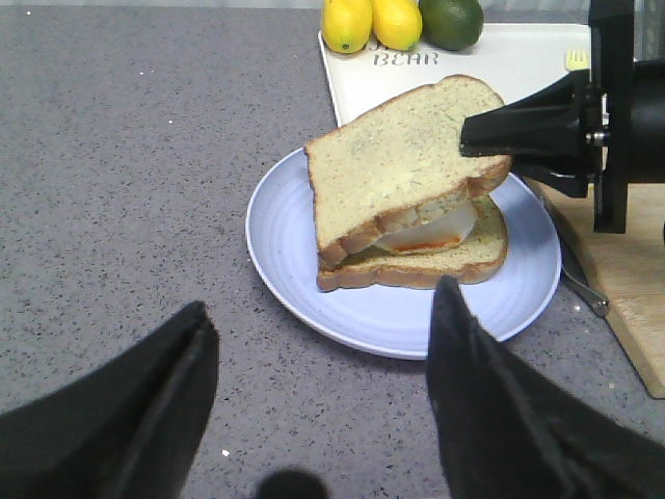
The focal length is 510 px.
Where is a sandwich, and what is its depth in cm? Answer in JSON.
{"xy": [407, 215], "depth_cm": 32.2}
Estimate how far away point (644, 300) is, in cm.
34.6
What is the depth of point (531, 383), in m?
0.083
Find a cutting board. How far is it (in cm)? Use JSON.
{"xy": [621, 264], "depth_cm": 36.9}
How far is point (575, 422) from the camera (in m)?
0.073
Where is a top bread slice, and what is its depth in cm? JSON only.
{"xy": [389, 172], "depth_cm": 33.8}
